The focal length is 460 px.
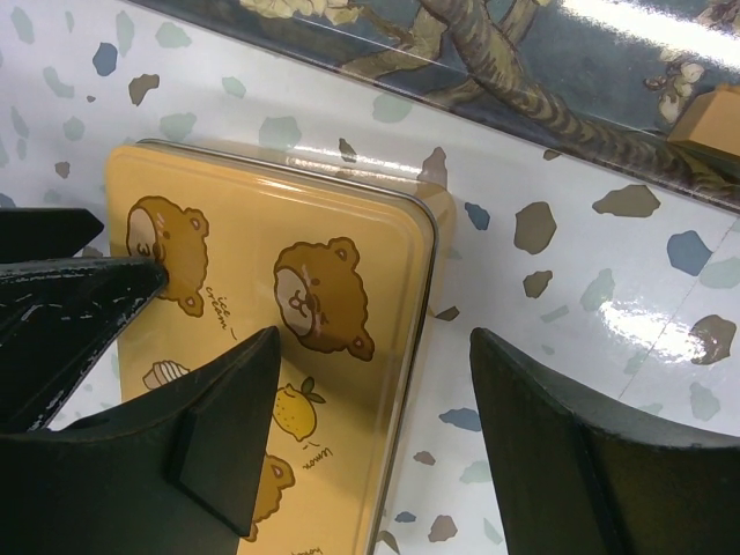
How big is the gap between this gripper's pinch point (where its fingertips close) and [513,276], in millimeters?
60

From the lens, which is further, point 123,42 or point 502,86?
point 123,42

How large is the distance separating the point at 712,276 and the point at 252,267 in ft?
0.50

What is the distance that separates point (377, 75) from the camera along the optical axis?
14.8cm

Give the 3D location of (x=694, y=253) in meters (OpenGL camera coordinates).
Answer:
(0.104, 0.010, -0.149)

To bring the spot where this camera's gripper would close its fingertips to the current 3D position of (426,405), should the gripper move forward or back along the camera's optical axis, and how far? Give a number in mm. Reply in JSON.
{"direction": "forward", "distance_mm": 53}

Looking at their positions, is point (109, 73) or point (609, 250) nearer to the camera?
point (609, 250)

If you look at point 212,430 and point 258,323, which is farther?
point 258,323

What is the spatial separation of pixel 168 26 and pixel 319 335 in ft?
0.48

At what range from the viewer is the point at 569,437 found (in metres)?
0.07

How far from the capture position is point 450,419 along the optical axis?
0.20 meters

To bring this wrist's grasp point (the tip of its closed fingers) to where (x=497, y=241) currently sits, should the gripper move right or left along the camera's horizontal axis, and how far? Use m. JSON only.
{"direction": "right", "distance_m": 0.045}

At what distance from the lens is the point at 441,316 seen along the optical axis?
0.19 meters

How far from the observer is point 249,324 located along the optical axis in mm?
153

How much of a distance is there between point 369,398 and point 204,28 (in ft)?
0.52

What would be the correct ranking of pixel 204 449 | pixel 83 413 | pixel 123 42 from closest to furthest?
pixel 204 449, pixel 123 42, pixel 83 413

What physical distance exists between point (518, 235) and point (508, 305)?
0.03 meters

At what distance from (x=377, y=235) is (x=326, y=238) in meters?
0.02

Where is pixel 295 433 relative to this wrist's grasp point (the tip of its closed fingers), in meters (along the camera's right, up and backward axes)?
(-0.028, -0.035, -0.012)

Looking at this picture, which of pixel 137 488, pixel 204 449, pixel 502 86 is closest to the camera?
pixel 137 488

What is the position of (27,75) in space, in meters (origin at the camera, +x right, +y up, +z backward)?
(-0.170, 0.101, -0.217)

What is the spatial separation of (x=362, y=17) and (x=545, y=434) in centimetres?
14.3

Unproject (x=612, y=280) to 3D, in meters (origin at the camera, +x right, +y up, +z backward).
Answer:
(0.083, 0.001, -0.160)

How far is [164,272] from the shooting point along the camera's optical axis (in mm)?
156

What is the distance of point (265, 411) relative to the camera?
128 millimetres

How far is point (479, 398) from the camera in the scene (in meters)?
0.14

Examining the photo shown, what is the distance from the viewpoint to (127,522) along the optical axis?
63 millimetres
